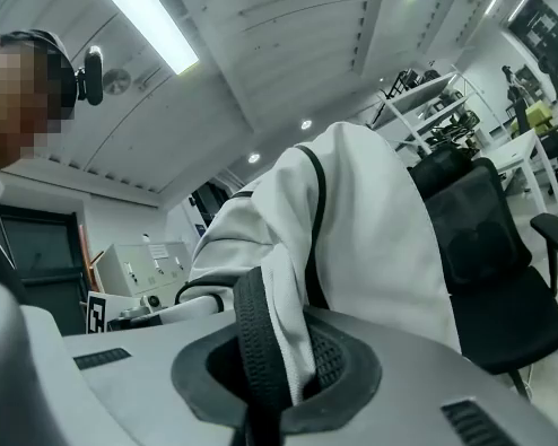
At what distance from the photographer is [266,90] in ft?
6.27

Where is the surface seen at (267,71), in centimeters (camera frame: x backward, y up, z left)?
(-163.3, 181.9, 15.2)

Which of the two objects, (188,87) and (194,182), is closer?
(188,87)

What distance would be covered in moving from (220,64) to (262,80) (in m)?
0.78

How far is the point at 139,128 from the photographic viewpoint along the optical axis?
138.5 centimetres

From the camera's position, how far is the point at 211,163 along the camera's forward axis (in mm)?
2422

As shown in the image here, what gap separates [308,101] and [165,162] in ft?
7.50

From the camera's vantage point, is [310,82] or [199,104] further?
[310,82]

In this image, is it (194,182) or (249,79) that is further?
(194,182)

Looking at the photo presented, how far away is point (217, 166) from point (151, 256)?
157.0 centimetres

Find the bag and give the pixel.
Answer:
(362, 230)

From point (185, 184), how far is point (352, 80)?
3202mm

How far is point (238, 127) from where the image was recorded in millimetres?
2281

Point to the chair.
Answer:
[496, 277]

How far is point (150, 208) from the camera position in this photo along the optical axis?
239.3 cm

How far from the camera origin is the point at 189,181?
246.5 cm

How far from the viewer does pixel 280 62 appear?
1.58 m

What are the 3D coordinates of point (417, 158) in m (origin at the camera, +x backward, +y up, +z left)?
(-4.405, 2.082, -4.507)

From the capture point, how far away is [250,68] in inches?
58.69
